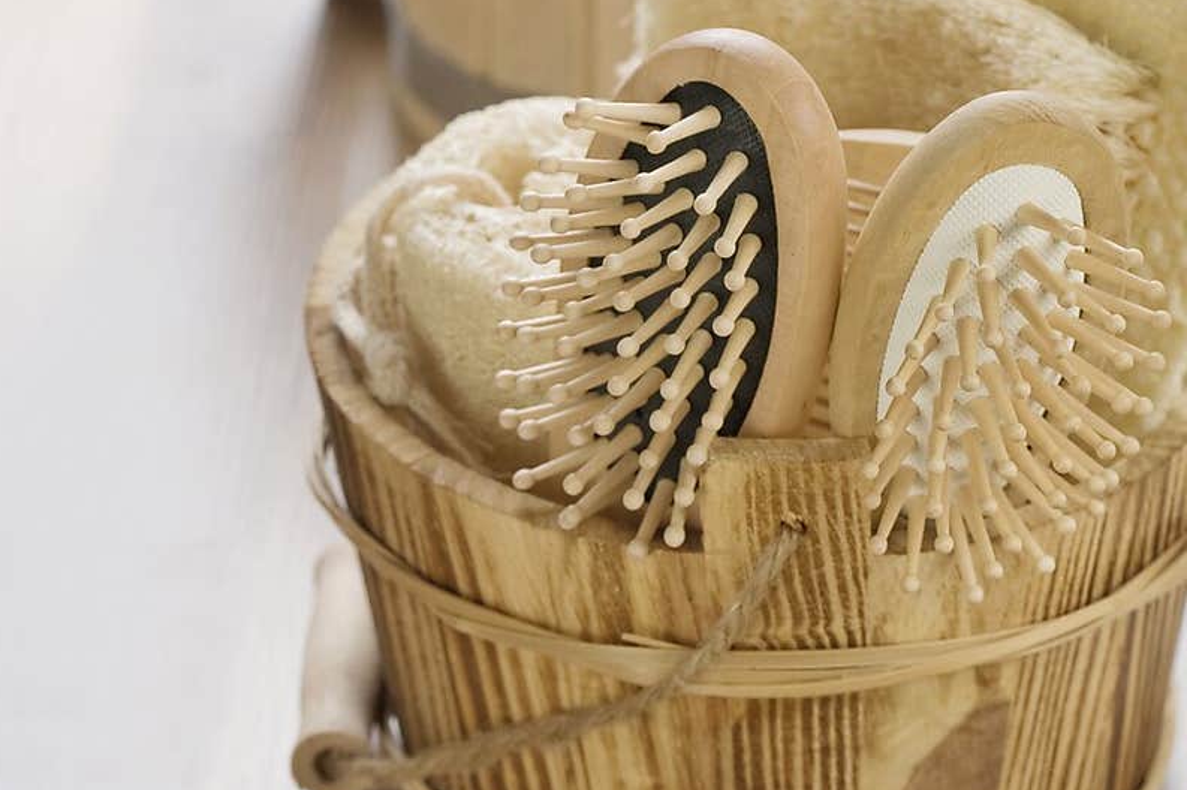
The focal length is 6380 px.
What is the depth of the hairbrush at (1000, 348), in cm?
111.2
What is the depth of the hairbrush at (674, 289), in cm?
111.8
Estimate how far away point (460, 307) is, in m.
1.168
